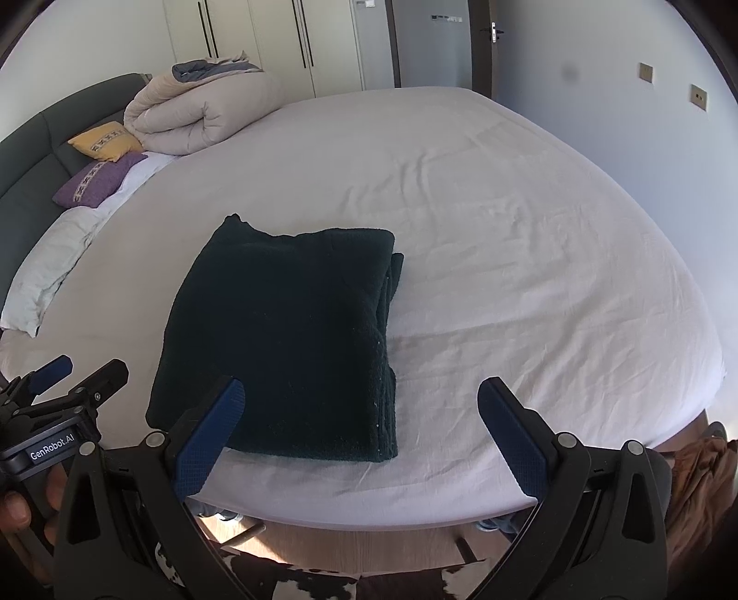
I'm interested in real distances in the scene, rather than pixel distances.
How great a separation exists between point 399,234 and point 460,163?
21.9 centimetres

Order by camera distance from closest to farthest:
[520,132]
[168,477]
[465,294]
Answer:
[168,477] < [465,294] < [520,132]

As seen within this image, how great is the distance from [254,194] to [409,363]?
1.230ft

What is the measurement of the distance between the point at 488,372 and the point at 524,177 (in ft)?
1.107

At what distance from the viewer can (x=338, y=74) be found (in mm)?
1613

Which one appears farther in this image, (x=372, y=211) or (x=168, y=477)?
(x=372, y=211)

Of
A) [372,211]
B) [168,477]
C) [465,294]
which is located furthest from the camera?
[372,211]

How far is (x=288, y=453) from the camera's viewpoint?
154 mm

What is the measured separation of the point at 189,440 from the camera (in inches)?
2.60

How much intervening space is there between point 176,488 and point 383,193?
367 millimetres

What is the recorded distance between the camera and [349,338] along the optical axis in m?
0.194

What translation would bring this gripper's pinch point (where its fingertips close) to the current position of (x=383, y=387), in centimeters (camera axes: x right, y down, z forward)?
(1.3, 1.2, 4.4)

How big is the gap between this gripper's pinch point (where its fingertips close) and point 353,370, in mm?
52

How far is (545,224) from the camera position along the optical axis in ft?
0.890

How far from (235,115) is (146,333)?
3.010 feet

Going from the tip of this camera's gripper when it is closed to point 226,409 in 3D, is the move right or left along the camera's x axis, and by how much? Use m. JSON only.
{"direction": "left", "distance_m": 0.048}

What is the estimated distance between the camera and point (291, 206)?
1.191ft

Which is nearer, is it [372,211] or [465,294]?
[465,294]

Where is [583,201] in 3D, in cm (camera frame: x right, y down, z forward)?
(32.0, -15.6, 29.6)

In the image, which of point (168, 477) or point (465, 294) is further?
point (465, 294)

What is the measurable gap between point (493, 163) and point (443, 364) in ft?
1.221

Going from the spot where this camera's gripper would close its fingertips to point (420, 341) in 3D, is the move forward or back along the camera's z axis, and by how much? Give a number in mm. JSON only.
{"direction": "forward", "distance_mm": 79}

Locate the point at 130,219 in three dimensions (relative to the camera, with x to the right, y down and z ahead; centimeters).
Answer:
(-57.4, -22.4, 50.9)

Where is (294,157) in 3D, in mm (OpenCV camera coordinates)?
(-134, -304, 502)

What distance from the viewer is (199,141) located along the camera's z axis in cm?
79.4

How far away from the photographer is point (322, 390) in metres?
0.175

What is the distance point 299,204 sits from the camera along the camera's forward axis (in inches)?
14.25
